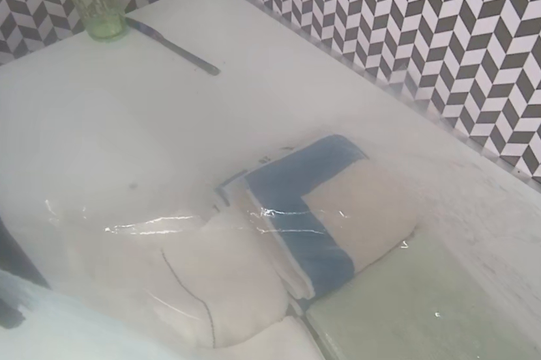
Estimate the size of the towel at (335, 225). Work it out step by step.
Physical size ≈ 16.8 cm
Opposite edges: (286, 155), (364, 267)
Size in the image = √((364 − 286)² + (267 − 155)²) = 136 px
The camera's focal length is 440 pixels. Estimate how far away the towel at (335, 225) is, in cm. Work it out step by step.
Distance from the camera = focal length × physical size ÷ size in the image = 440 × 16.8 ÷ 136 = 54.4 cm
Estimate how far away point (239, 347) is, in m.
0.408
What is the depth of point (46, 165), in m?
0.537
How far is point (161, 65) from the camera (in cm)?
67.6
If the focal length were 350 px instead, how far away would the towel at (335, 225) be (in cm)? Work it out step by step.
Distance from the camera = focal length × physical size ÷ size in the image = 350 × 16.8 ÷ 136 = 43.2 cm
